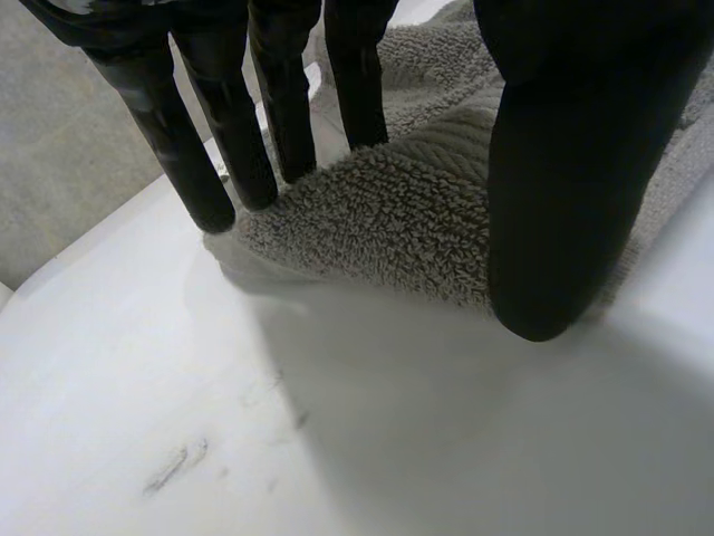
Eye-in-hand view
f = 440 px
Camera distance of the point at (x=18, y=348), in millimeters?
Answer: 368 mm.
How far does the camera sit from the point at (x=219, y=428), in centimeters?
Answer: 15.0 cm.
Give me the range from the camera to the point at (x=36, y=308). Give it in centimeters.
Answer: 44.6 cm.
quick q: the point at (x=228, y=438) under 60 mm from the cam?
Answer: No.
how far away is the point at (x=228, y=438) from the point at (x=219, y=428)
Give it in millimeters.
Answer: 7 mm.
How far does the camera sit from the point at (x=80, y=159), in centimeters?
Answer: 58.8 cm.
